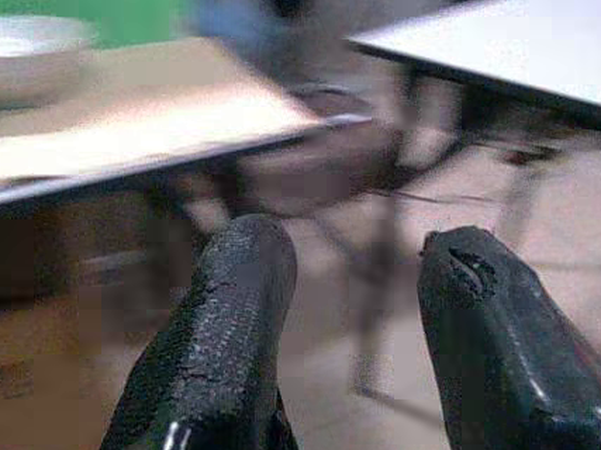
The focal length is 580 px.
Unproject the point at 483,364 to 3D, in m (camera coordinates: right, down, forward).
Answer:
(0.023, 0.017, 0.072)

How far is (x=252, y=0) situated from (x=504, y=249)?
0.963 metres

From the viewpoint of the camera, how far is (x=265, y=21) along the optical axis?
985 mm

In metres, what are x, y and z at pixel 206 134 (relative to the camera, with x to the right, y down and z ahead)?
(-0.081, -0.079, 0.498)

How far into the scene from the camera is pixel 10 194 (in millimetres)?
419

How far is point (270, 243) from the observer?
0.088 metres

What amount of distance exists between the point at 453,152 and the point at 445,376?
78.8 centimetres

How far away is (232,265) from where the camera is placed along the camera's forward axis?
8.0cm

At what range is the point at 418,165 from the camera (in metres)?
0.827

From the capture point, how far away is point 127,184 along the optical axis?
44.6 cm

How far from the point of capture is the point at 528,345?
0.216ft

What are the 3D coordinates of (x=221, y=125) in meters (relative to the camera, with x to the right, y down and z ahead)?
(-0.070, -0.089, 0.512)

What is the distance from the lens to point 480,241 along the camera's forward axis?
0.289ft

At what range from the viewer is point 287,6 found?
0.974 metres

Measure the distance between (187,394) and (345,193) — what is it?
100.2 cm
